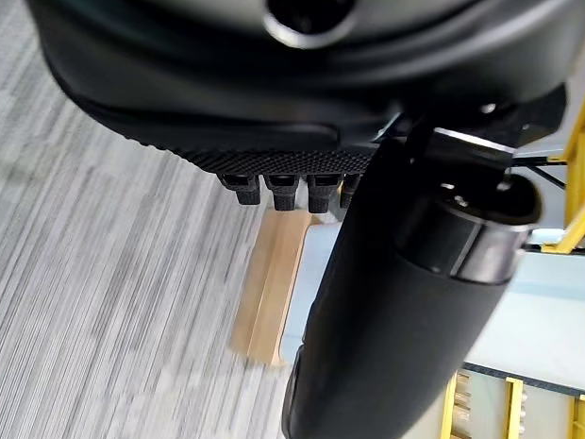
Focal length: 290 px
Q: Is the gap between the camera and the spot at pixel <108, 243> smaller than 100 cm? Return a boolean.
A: True
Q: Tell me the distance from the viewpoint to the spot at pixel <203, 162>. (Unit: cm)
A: The camera is 8.8 cm from the spot at pixel <203, 162>.
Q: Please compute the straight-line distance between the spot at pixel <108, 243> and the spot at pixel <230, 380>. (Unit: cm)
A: It comes to 62.3 cm.
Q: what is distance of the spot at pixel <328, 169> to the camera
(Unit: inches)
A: Looks like 3.8 in.
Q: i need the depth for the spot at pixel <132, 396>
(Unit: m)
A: The depth is 0.700 m.
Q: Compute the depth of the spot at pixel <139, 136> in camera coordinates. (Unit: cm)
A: About 6.9 cm from the camera.
